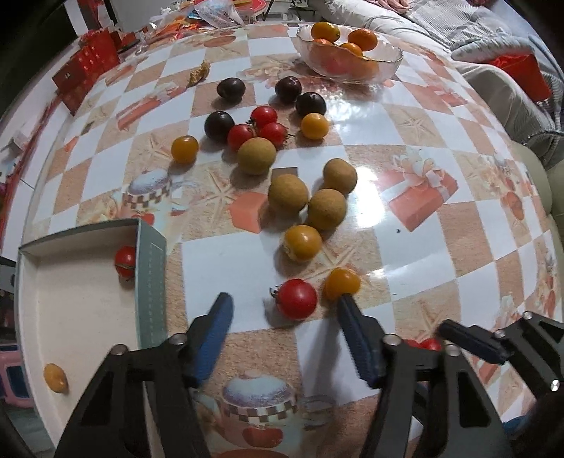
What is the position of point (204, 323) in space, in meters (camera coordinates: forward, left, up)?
(0.086, 0.035, -0.036)

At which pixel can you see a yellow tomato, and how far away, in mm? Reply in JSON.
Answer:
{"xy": [341, 283], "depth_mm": 118}

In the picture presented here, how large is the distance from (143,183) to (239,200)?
9.2 cm

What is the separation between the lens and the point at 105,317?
4.58 inches

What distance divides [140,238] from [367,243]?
0.142m

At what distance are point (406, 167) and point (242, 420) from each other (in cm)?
23.2

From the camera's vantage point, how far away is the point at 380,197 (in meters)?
0.151

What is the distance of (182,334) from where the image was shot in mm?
75

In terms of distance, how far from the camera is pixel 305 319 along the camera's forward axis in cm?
12.6

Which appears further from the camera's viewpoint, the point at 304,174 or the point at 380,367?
the point at 304,174

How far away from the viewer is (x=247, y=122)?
0.156m

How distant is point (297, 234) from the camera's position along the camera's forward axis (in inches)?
4.83

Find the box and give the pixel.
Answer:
[82,311]

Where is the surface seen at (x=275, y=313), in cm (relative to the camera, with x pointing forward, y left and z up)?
(12.7, 0.5, -4.4)

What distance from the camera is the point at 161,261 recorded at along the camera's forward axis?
0.126 meters

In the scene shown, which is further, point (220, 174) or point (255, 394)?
point (220, 174)

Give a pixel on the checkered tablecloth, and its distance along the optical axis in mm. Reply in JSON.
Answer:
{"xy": [225, 261], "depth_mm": 136}

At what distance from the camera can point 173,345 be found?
70 millimetres

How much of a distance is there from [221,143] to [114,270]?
5.30 inches

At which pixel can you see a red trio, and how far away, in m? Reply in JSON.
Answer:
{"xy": [262, 127], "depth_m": 0.155}

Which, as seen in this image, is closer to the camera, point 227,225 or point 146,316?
point 146,316

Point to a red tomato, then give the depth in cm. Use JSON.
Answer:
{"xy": [296, 299], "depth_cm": 11.2}
